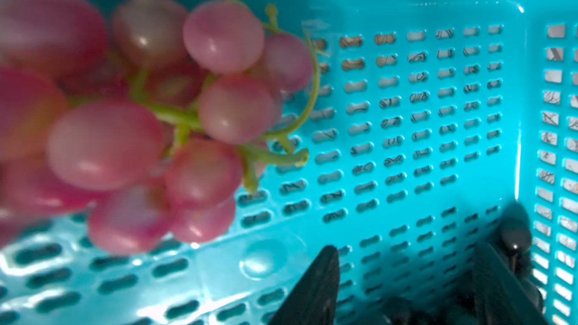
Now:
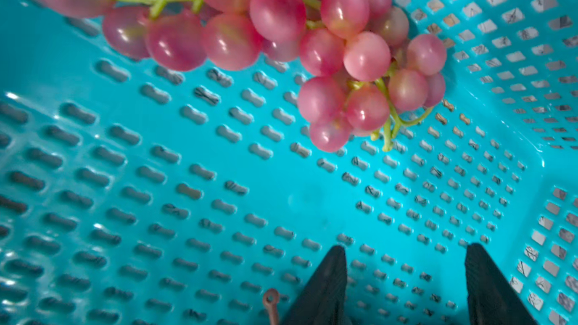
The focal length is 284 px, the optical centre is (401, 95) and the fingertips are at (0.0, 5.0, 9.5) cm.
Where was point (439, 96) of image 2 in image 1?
[313, 49]
